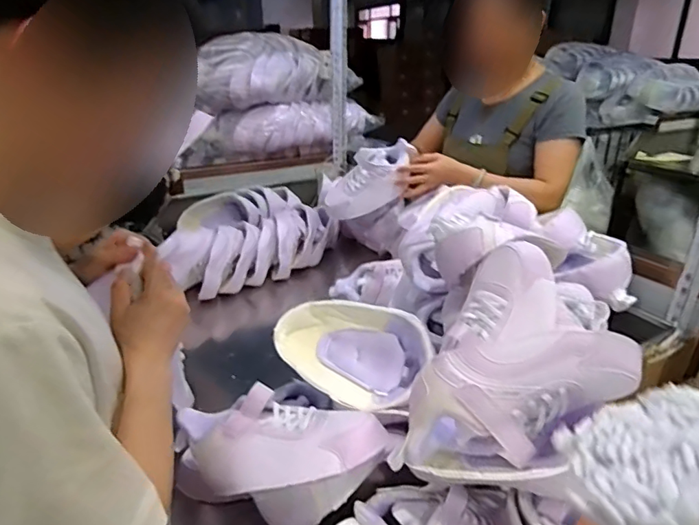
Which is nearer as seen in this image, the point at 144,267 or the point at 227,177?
the point at 144,267

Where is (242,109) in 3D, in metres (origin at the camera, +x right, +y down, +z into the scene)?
(-0.368, -0.525, 1.656)

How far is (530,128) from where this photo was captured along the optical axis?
1.182m

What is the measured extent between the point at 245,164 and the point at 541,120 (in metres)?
0.991

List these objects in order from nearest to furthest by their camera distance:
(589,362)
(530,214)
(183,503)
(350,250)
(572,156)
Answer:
1. (589,362)
2. (183,503)
3. (530,214)
4. (572,156)
5. (350,250)

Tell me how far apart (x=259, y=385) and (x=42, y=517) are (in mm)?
273

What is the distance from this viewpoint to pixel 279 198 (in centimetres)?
153.5

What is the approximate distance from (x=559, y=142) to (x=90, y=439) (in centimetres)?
112.3

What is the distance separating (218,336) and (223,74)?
3.089ft

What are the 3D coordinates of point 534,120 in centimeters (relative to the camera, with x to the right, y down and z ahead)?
(43.7, -33.7, 117.7)

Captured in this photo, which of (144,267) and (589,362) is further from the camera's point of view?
(144,267)

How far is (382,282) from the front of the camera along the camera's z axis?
100.5cm

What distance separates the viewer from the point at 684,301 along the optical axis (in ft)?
2.622

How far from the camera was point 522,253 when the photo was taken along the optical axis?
0.638 m

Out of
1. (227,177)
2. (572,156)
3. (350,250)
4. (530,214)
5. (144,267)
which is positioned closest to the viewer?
(144,267)

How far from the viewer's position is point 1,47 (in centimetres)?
33.1

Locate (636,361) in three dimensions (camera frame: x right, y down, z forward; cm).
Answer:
(28.0, 9.7, 48.9)

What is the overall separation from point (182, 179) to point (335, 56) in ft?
2.191

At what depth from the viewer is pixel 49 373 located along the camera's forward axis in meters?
0.299

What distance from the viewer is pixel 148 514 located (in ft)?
1.185

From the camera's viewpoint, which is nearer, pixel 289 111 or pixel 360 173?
pixel 360 173

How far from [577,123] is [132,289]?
1035 mm

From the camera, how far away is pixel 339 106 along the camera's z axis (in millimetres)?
1728
